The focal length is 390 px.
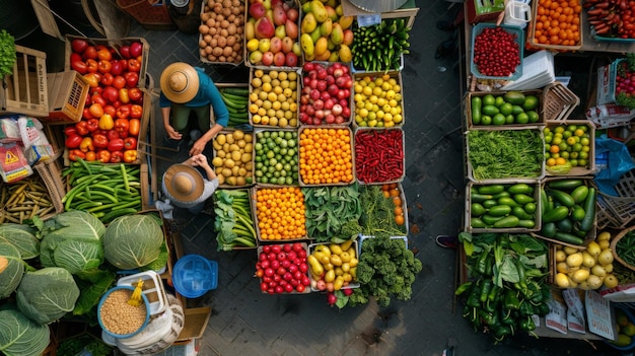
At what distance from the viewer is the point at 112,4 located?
5.29 m

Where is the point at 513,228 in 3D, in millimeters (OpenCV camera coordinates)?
(2506, 647, 5000)

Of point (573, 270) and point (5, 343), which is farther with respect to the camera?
point (573, 270)

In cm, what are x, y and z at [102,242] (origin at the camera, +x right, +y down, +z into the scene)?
(-240, 73, 438)

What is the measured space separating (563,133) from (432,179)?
1.76 m

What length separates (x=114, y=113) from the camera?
4.91 metres

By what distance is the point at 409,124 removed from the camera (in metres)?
5.90

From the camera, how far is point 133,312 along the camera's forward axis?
160 inches

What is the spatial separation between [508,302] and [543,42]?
3367mm

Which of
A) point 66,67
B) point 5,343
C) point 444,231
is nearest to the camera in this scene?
point 5,343

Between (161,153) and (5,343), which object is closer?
(5,343)

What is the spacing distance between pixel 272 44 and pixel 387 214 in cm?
254

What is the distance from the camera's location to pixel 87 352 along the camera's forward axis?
4.52m

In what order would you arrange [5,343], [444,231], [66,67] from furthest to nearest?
[444,231] > [66,67] > [5,343]

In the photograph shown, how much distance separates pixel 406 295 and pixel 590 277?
2.41m

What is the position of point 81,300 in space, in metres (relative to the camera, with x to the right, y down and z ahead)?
(-2.60, 1.35, 4.32)

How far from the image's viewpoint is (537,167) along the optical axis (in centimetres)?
500

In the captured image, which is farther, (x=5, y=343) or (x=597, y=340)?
(x=597, y=340)

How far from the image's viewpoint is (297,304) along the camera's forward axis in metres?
5.41

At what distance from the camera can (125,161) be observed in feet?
16.0

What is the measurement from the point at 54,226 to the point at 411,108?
489 centimetres

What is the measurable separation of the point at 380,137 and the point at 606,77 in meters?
3.18

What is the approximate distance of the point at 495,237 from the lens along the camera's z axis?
5.15 m
